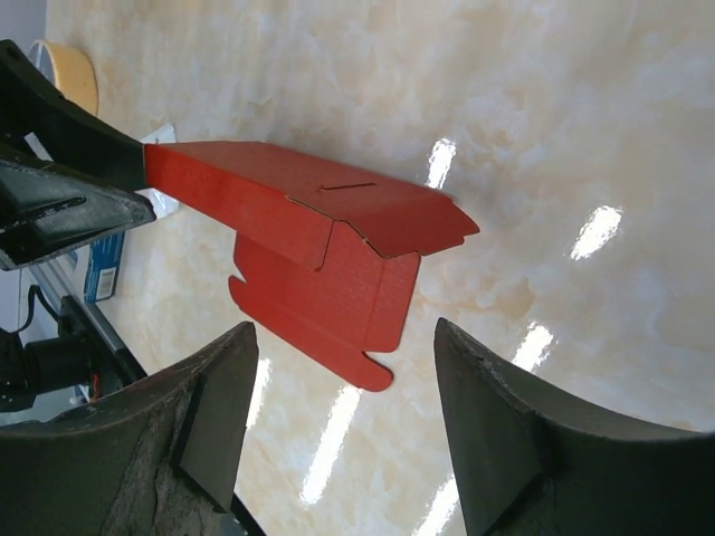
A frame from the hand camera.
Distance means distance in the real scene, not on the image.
Point [178, 437] lies at a distance from point [440, 109] of about 19.2 cm.
Looking through the camera, point [518, 121] is about 19.4 cm away.
The range from the camera to point [440, 109] is 21.8 cm.
As for point [130, 170] and point [197, 230], the farther away is point [197, 230].
The scene depth at point [63, 426] is 6.4 cm.
